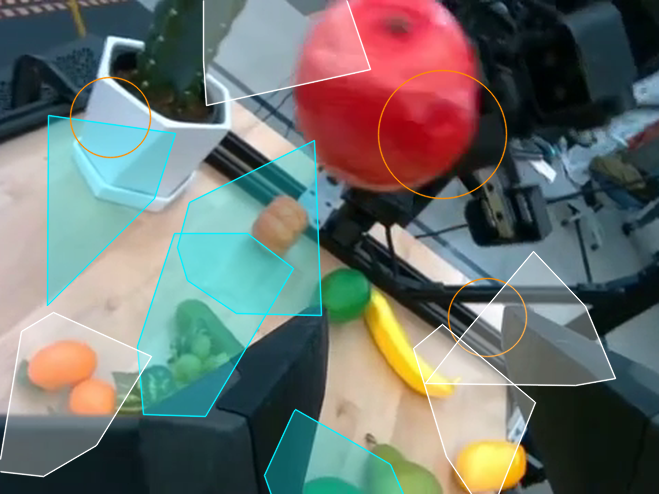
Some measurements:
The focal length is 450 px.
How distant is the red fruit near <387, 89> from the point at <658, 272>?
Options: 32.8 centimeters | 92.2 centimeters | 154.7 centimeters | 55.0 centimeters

55.0 centimeters

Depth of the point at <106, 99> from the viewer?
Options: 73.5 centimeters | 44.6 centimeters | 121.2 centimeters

44.6 centimeters

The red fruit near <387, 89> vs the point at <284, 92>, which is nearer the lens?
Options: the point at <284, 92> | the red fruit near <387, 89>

the red fruit near <387, 89>

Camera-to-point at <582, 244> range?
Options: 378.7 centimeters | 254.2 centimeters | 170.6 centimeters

378.7 centimeters

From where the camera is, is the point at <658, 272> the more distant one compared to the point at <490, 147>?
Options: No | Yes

Yes

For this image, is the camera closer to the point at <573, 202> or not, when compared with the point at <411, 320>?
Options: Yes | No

No

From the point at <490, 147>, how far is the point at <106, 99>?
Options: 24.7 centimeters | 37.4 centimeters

37.4 centimeters

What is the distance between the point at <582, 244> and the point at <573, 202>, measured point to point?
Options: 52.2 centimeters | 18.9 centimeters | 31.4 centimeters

52.2 centimeters

